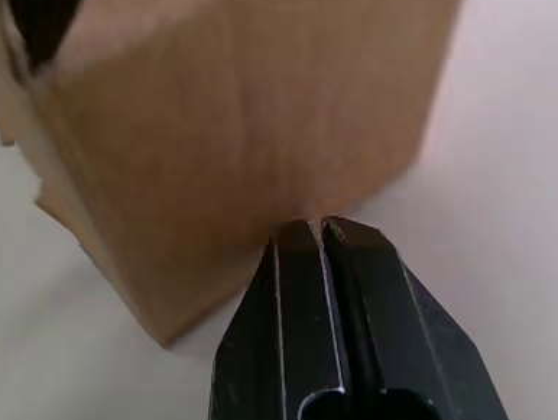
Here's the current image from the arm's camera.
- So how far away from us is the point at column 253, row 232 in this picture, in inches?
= 3.7
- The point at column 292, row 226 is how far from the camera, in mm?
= 85
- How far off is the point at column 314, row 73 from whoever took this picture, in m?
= 0.073
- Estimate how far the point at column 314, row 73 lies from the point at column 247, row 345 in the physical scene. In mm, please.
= 35
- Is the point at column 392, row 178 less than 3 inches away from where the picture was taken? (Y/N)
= N.
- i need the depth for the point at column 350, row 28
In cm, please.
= 7.2
